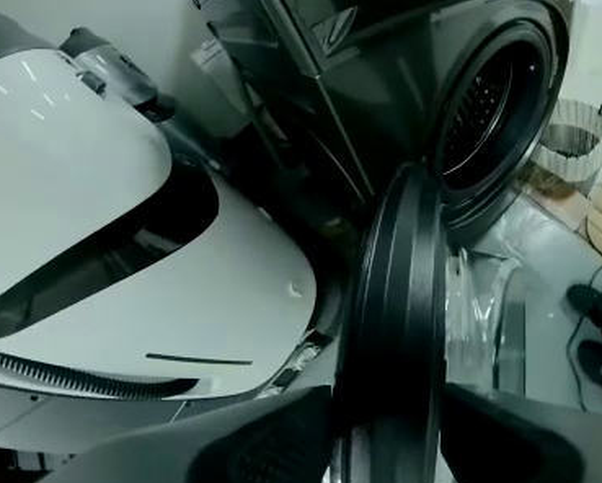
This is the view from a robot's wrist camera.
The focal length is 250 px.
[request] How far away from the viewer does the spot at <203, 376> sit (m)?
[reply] Close to 0.491 m.
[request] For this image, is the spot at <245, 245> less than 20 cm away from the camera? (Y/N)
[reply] N
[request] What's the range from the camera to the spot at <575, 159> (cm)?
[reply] About 49.8 cm from the camera.
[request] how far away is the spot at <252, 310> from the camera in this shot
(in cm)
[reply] About 51.4 cm.
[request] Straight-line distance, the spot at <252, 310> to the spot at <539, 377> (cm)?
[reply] Roughly 84.8 cm.
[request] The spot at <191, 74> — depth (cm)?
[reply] That's 109.4 cm.
